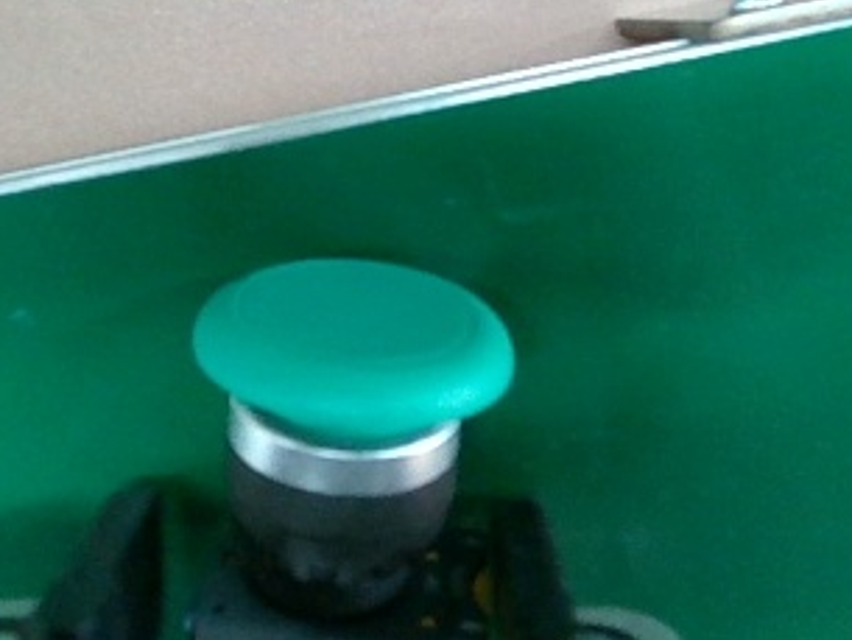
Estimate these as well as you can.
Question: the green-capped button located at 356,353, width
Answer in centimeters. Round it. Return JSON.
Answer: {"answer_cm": 4}

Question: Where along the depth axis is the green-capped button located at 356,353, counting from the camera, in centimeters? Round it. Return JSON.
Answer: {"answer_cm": 13}

